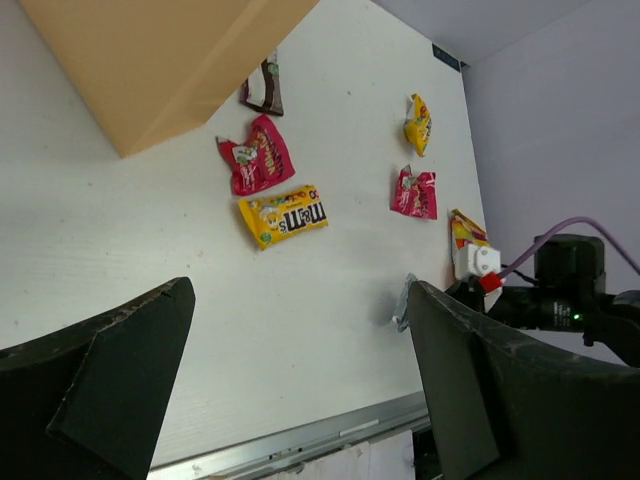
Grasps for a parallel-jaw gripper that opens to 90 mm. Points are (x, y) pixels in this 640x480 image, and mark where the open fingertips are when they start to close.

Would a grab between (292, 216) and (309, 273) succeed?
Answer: No

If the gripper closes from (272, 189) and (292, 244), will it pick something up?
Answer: Yes

